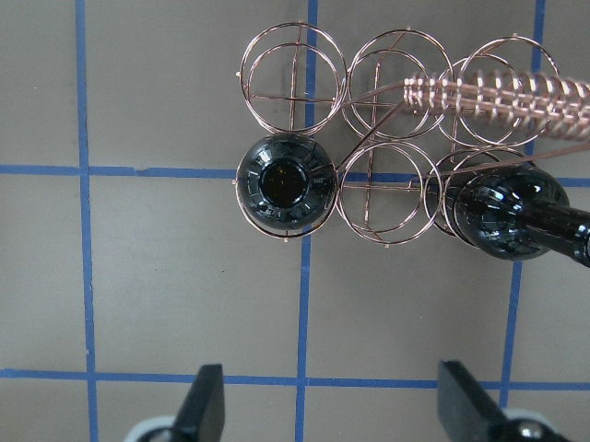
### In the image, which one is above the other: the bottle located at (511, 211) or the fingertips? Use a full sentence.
In the image, the bottle located at (511, 211) is above the fingertips.

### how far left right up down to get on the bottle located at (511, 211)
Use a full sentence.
Lining up the fingers on the bottle located at (511, 211) means moving them 134 millimeters to the right and 53 millimeters up.

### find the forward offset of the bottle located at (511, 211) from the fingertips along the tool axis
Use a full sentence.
Ignoring sideways offset, the bottle located at (511, 211) is ahead of the fingertips along the gripper's pointing direction by 135 millimeters.

